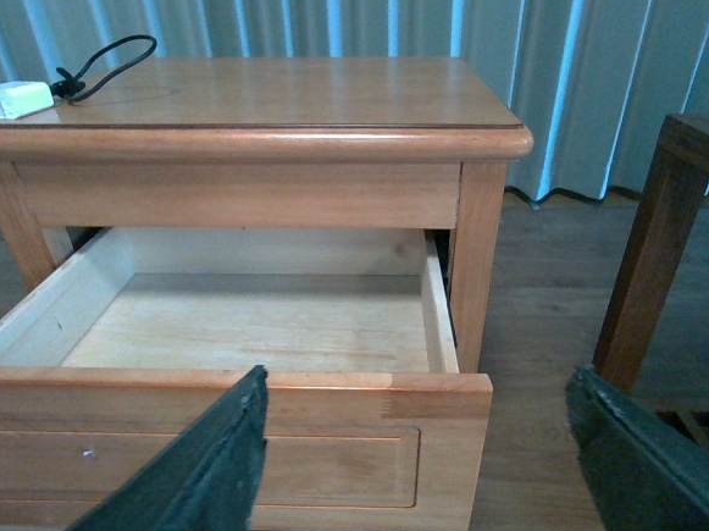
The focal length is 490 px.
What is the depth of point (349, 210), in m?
0.414
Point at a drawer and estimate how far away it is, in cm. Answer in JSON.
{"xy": [155, 317], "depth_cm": 49.6}
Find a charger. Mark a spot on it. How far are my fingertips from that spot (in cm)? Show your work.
Where the fingertips would meet: at (407, 377), depth ≈ 10.0 cm
Charger: at (11, 100), depth ≈ 39.0 cm
Forward = object depth - fingertip depth = 39.0 - 10.0 = 29.0 cm
Right of the fingertips ≈ -29.8 cm
Down from the fingertips ≈ -15.9 cm
Straight-line distance = √(forward² + right² + down²) = √(29.0² + (-29.8)² + (-15.9)²) = 44.5 cm
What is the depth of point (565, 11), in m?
1.097
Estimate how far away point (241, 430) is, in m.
0.084
